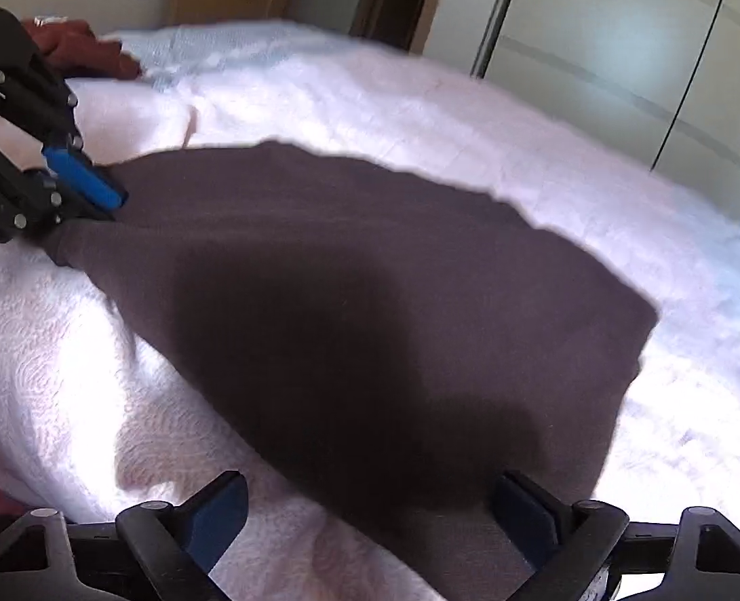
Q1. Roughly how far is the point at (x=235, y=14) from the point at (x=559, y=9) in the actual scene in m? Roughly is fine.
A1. ~1.5 m

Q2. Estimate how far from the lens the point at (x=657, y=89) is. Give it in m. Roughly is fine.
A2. ~2.0 m

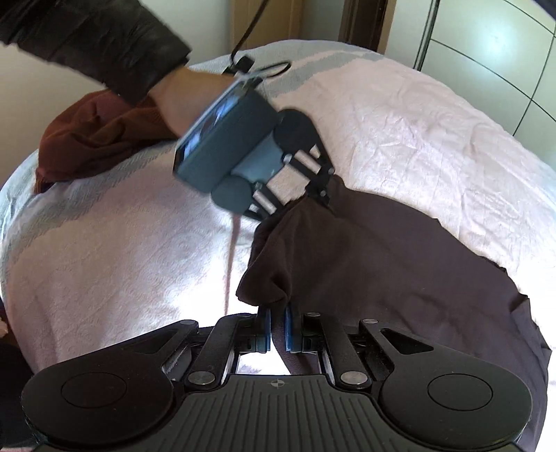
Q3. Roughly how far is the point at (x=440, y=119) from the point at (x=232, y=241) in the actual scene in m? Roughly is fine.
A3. ~0.5 m

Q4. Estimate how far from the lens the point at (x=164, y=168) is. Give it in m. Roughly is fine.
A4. ~0.3 m

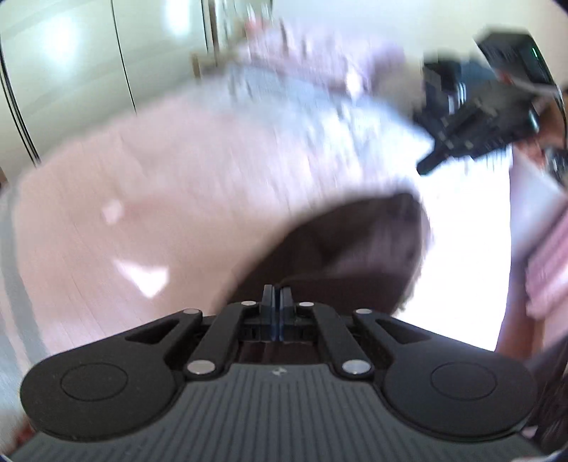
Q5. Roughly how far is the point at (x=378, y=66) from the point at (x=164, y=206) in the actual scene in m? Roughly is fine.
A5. ~1.1 m

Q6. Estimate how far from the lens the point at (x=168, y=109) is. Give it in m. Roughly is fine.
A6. ~0.9 m

